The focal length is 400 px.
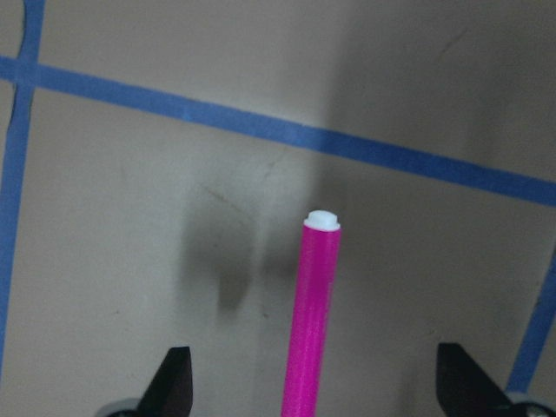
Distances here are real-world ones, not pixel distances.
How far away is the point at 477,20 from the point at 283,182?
0.310 ft

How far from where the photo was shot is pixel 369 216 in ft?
0.550

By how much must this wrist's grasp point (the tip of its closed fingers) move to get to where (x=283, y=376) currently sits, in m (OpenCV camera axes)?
(-0.011, 0.018, 0.023)

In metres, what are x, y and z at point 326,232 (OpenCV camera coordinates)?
(0.019, 0.009, 0.164)

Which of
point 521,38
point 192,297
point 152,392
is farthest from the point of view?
point 192,297

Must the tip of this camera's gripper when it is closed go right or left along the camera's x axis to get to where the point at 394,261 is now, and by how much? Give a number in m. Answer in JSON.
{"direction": "right", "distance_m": 0.036}

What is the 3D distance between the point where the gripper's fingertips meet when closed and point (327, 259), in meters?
0.038

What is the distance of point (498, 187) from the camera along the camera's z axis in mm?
163

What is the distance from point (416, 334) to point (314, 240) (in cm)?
6.3

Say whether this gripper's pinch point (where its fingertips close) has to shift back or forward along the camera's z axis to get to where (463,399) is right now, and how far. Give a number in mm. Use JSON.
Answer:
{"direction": "back", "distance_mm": 37}

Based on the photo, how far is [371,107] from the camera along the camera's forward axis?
0.525 feet

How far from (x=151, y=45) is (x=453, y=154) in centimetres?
12.8

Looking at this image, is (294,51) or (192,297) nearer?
(294,51)

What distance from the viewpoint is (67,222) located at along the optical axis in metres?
0.174

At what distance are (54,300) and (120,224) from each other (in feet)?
0.157

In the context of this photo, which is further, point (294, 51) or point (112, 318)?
point (112, 318)

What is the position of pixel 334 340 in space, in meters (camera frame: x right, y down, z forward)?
(0.024, 0.057, 0.178)

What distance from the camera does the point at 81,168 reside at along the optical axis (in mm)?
169

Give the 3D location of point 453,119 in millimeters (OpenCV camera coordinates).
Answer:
(69, -36, 159)

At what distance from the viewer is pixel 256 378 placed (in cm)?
18.3

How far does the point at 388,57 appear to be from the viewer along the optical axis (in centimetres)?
15.6

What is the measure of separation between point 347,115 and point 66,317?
0.152 m

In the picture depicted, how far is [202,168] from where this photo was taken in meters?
0.167

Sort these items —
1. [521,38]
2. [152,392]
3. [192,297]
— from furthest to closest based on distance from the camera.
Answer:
[192,297]
[521,38]
[152,392]

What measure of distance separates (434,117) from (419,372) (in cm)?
11.1

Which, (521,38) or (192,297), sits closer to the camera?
(521,38)

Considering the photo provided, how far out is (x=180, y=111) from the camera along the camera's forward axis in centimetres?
16.4
